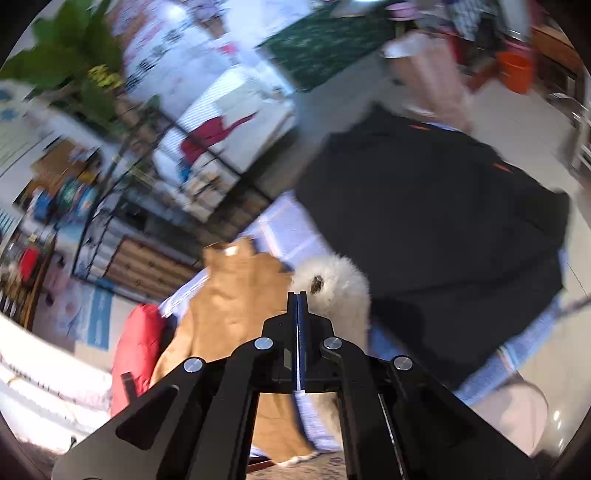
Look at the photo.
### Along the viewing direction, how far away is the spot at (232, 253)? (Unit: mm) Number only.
648

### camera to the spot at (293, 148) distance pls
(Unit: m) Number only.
1.757

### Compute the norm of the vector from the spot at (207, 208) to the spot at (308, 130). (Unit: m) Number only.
1.056

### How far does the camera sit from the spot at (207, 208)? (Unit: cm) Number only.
170.5

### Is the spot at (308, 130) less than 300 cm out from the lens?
Yes

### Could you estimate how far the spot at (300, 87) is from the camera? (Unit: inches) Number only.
82.2

